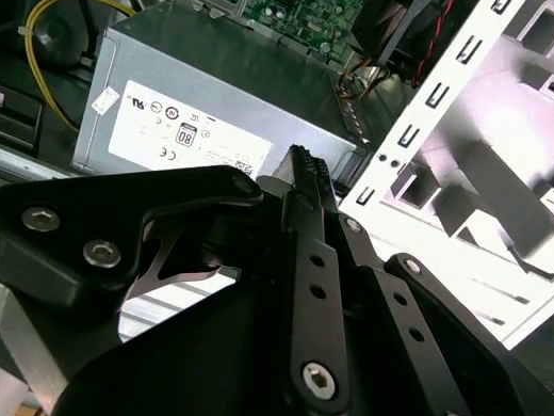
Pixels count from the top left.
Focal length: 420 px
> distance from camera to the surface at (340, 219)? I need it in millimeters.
124 millimeters or so.
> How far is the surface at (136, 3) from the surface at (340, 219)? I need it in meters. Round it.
~0.27 meters
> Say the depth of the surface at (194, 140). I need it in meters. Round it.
That's 0.22 meters.
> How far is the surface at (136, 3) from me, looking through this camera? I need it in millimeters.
Estimated at 304 millimeters.
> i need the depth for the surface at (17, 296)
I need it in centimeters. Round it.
Estimated at 7 centimeters.
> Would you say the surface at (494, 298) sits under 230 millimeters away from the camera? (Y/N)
N
